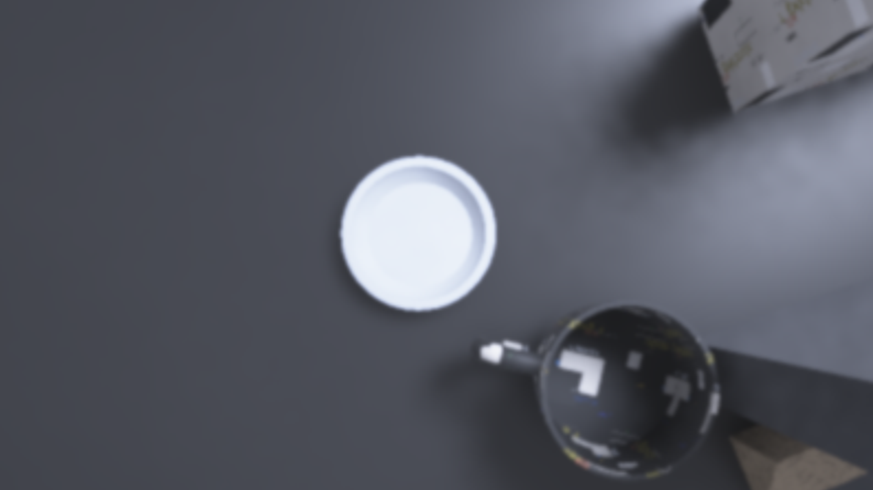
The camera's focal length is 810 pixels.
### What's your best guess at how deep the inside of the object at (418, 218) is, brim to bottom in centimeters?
0.9

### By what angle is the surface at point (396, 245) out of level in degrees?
0

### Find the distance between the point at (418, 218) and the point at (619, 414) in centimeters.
13.8

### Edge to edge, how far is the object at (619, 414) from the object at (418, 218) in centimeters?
2.5

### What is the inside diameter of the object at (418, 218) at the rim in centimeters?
6.6

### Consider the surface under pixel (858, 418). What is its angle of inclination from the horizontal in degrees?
90

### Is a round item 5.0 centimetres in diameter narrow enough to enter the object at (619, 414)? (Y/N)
Y

